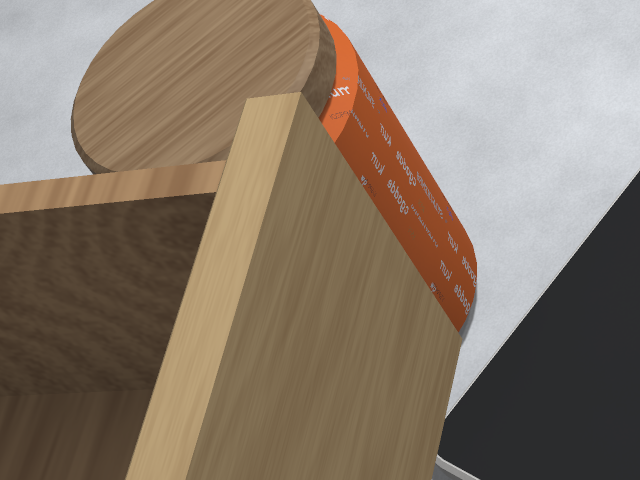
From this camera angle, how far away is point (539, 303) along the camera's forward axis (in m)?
0.577

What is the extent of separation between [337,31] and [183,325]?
216mm

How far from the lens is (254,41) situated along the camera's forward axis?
53.1cm

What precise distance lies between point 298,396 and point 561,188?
26.4 cm

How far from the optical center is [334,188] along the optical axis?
382 millimetres

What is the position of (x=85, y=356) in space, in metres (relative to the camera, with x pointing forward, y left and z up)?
(0.454, 0.054, -0.027)

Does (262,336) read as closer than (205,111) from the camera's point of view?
Yes

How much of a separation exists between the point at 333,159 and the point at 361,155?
152 mm

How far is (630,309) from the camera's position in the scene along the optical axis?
0.561 m

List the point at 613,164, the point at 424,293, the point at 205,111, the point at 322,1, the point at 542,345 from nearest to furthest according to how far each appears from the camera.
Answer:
the point at 424,293
the point at 205,111
the point at 542,345
the point at 613,164
the point at 322,1

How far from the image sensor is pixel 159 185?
39.7cm

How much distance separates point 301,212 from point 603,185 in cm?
25.3

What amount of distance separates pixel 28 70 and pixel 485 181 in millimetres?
220

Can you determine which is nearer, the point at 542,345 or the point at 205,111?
the point at 205,111

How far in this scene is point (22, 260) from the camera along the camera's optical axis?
426mm

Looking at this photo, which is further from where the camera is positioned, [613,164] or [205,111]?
[613,164]

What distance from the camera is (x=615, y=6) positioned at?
650 millimetres

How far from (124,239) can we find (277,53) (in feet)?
0.419

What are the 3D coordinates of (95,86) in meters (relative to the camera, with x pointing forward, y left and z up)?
(0.549, 0.062, 0.042)

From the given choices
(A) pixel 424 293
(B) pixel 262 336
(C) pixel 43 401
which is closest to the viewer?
(B) pixel 262 336

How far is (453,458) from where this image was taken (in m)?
0.556

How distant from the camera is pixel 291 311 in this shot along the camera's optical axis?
0.363m

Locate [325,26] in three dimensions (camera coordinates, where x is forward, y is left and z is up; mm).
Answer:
(535, -1, 58)
